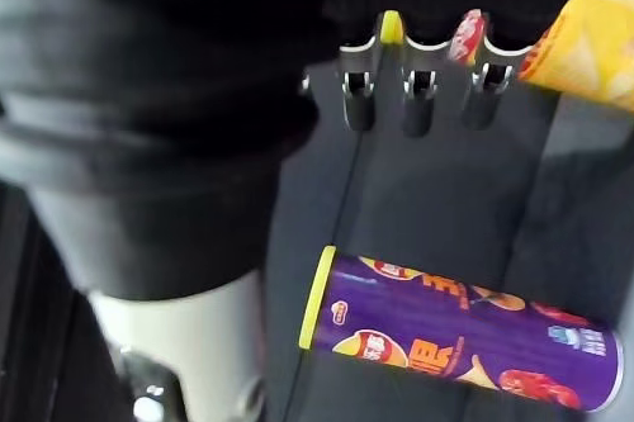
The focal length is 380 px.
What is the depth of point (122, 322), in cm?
6.5
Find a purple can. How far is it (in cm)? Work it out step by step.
Position in the image: (383, 312)
Edge pixels: (309, 295), (620, 379)
Span in the image = √((620 - 309)² + (379 - 295)²) = 322 px
Physical span ≈ 18.9 cm
Depth = focal length × physical span / span in the image = 380 × 18.9 / 322 = 22.3 cm
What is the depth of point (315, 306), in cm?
20.6
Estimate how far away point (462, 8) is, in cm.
7.3
